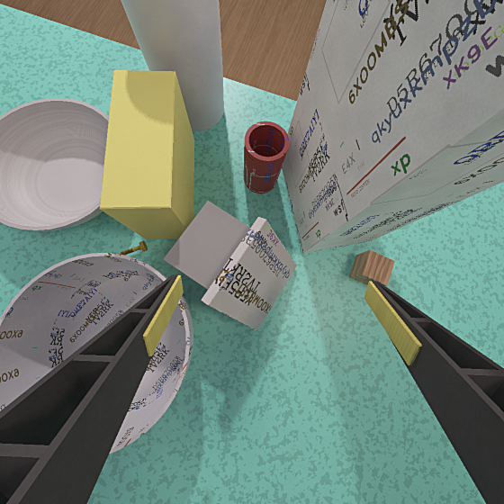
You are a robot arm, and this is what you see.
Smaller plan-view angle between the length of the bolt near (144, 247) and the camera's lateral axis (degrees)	22
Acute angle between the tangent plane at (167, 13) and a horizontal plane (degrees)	90
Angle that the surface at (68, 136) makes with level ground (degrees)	36
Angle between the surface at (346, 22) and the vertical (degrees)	0
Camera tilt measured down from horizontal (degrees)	78
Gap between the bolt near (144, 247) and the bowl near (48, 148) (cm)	4
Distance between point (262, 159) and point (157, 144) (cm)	8
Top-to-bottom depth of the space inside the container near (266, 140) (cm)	5
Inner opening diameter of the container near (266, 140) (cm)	3
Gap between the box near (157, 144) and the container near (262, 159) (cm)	5
